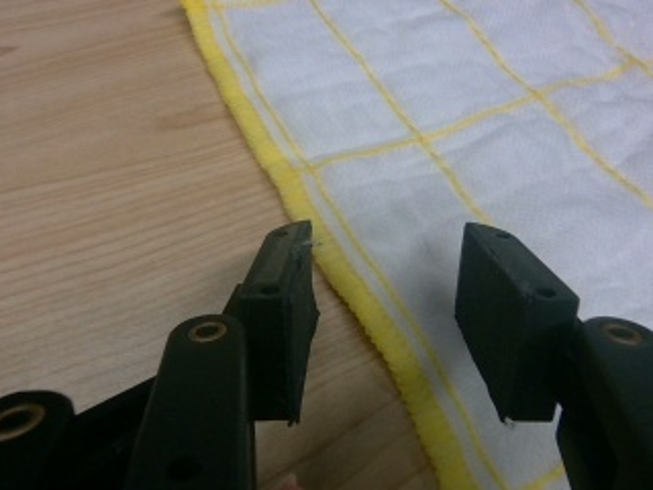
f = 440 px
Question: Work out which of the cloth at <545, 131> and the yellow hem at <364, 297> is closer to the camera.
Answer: yellow hem

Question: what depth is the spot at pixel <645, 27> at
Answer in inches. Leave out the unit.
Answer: 6.9

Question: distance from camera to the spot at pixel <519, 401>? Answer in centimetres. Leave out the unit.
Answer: 7.0

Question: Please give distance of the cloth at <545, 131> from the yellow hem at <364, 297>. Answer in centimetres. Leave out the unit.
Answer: 8.7

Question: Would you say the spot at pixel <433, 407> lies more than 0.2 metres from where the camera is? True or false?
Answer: False

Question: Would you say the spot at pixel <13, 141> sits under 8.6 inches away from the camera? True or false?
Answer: True

